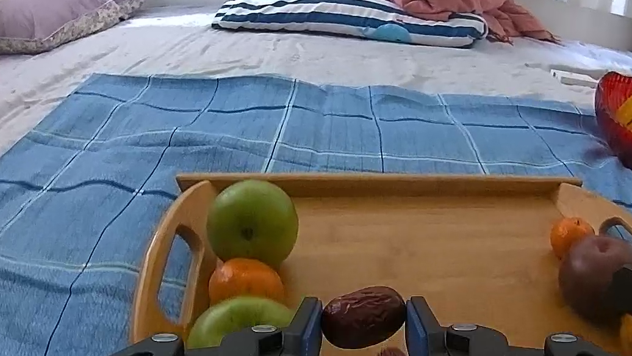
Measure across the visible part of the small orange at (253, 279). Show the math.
True size: about 4.0 cm
Edge pixels: (208, 281), (280, 279)
Size in the image = sqrt((280 - 208)^2 + (281 - 279)^2) = 72 px
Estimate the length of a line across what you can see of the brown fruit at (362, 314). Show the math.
True size: about 1.9 cm
Edge pixels: (354, 291), (372, 344)
Size in the image = sqrt((372 - 354)^2 + (344 - 291)^2) = 56 px
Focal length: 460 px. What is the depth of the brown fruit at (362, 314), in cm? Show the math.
Distance = focal length * true size / size in the image = 460 * 1.9 / 56 = 15.6 cm
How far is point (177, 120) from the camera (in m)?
0.486
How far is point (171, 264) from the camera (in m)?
0.290
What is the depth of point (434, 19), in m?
1.074
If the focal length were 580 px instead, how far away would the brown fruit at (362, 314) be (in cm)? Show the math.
Distance = focal length * true size / size in the image = 580 * 1.9 / 56 = 19.7 cm
